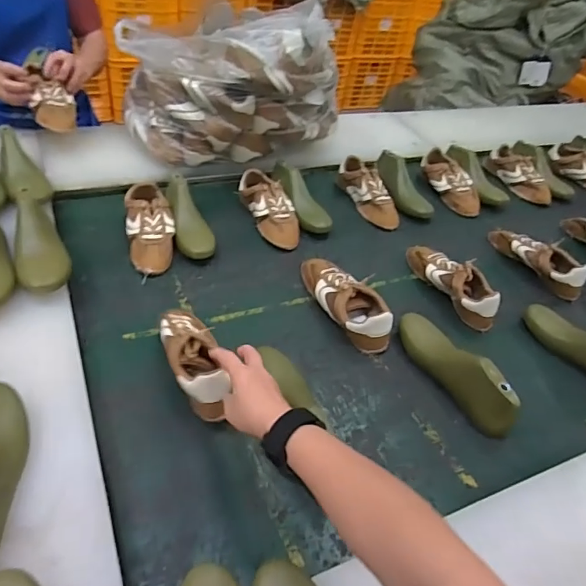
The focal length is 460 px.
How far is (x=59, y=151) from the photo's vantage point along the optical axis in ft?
3.40

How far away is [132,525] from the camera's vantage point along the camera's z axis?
513 millimetres

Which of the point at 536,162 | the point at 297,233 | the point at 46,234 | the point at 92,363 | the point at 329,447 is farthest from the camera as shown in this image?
the point at 536,162

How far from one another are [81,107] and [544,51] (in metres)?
1.60

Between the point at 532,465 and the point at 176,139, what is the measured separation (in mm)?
903

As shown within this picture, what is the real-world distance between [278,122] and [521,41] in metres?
1.24

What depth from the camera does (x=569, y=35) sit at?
1778 millimetres

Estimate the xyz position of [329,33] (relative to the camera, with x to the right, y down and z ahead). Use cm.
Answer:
(8.0, -59.1, 108.0)

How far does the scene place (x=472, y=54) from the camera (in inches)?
72.50

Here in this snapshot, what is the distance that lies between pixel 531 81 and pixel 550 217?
0.90m

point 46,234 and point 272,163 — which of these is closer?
point 46,234

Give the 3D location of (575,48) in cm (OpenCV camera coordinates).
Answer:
(104.0, -90.3, 179.4)

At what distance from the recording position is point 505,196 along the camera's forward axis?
1.24 metres

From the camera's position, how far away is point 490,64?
5.974 ft

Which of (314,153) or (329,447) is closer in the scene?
(329,447)

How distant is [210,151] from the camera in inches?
40.77

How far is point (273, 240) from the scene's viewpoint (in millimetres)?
936

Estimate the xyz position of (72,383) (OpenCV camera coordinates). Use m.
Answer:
(-0.285, 0.116, 0.578)

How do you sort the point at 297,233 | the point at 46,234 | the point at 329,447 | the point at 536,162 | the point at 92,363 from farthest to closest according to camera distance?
the point at 536,162 > the point at 297,233 > the point at 46,234 > the point at 92,363 > the point at 329,447

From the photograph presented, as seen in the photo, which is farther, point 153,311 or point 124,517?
point 153,311

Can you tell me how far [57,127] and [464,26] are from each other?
1558 mm

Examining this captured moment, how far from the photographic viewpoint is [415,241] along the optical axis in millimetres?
1055

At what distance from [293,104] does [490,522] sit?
0.90m
